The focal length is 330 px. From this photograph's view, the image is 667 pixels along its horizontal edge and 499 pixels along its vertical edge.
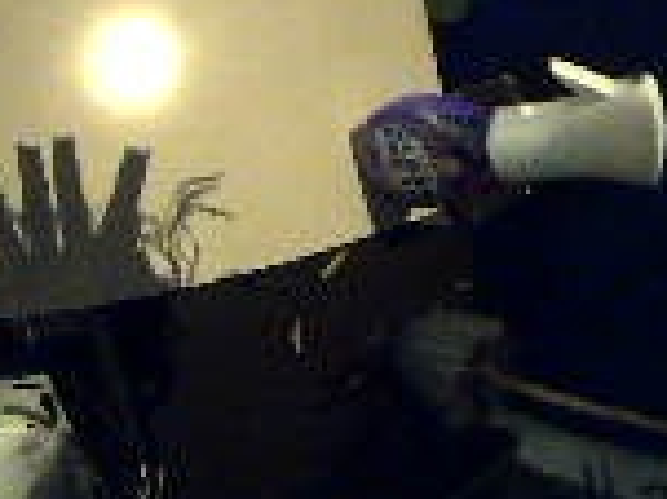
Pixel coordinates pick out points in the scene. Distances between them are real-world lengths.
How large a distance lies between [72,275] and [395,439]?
202.7 cm

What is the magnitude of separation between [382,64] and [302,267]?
1.001 metres

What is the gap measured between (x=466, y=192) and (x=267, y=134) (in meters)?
0.169

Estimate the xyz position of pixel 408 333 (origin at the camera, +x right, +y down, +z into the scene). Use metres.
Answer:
(0.335, 0.385, 1.526)

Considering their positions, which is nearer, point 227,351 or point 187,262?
point 187,262

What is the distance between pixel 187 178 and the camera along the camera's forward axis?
0.781 feet

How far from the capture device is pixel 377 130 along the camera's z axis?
0.270m

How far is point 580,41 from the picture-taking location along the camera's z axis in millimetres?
850

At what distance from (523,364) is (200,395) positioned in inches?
63.76

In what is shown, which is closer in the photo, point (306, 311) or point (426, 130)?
point (426, 130)

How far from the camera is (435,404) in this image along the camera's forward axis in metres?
1.385

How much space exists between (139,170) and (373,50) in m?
0.261

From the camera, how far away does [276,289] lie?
1.228 metres

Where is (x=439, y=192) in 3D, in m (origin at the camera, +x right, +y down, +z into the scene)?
(0.087, -0.043, 0.265)

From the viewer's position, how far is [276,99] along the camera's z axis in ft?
0.862

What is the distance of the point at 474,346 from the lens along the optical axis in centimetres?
131.4

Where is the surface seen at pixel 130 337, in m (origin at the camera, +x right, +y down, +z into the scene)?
(-0.631, 0.320, 0.975)

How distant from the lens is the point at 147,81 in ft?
0.674

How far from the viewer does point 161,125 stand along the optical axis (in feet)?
0.718

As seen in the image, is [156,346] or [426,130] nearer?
[426,130]

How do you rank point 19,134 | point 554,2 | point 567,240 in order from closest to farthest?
point 19,134 < point 554,2 < point 567,240

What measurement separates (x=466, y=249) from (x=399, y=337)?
62.9 centimetres

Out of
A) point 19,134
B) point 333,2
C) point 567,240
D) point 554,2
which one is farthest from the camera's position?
point 567,240
